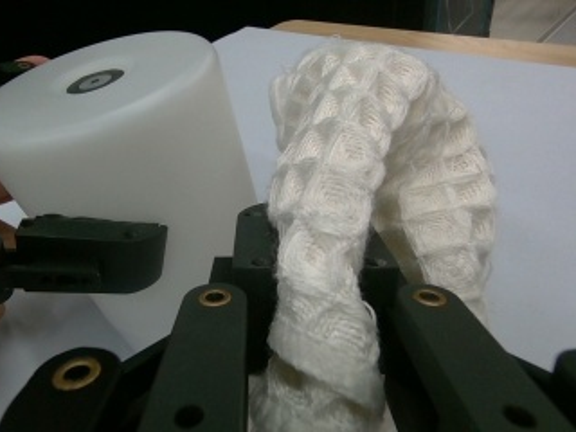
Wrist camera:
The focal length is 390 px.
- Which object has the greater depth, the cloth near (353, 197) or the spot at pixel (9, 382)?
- I think the spot at pixel (9, 382).
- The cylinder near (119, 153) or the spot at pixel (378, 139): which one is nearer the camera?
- The spot at pixel (378, 139).
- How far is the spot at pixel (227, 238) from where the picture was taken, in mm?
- It's about 149mm away.
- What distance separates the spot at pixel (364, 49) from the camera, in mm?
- 93mm, roughly.
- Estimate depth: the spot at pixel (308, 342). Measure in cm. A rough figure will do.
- I'd say 7cm.
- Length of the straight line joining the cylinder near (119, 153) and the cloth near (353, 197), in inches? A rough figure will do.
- It's about 3in.
